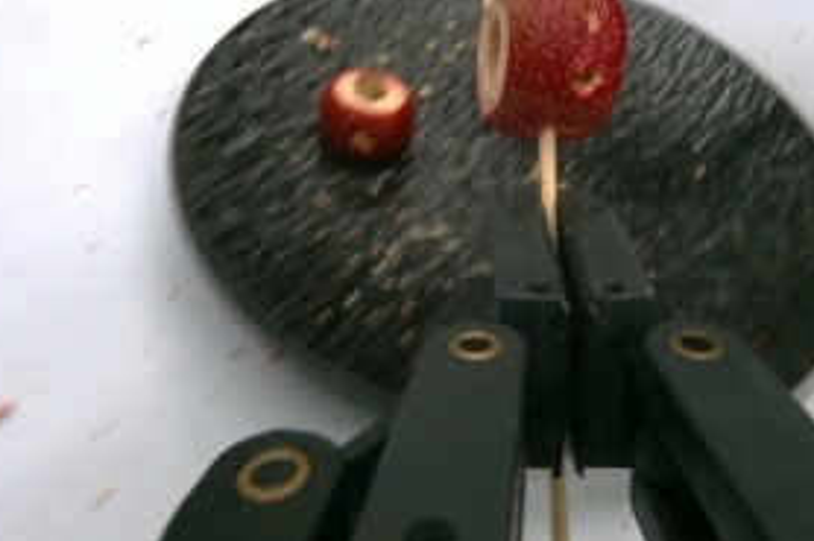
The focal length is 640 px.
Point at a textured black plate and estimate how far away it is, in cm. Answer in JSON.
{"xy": [338, 244], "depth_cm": 16.9}
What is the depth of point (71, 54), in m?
0.223
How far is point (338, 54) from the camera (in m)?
0.225
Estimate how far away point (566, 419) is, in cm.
7.8
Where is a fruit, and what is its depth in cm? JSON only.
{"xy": [554, 33], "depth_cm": 8.5}
